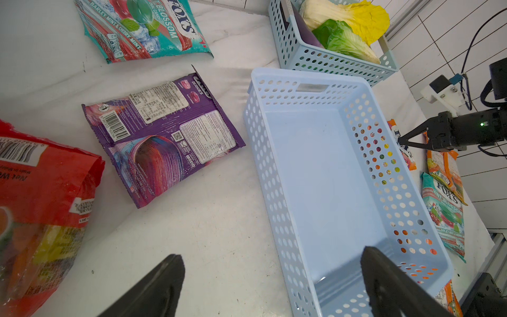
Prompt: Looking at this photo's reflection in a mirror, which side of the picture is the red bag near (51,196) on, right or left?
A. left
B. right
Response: B

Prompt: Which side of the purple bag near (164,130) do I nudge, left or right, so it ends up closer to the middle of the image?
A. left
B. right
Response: A

